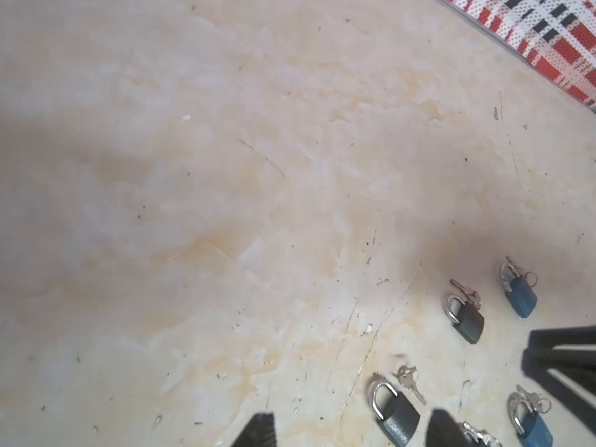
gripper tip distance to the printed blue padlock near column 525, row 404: 36.5 centimeters
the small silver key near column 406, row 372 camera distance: 31.3 centimeters
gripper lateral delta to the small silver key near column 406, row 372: right by 5.4 centimeters
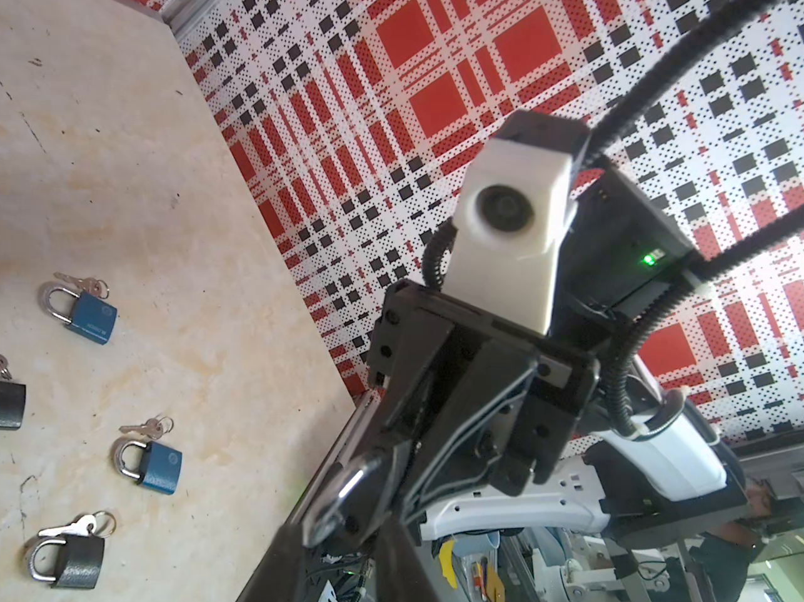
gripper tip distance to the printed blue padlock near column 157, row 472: 34.4 centimeters
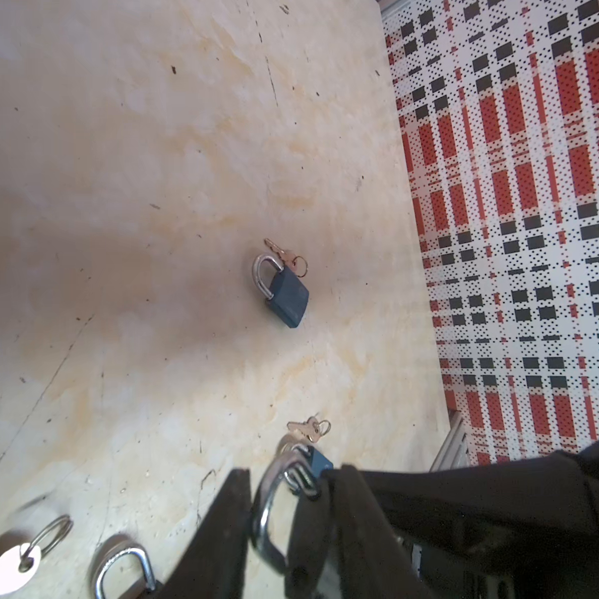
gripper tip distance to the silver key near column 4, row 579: 13.6 centimeters
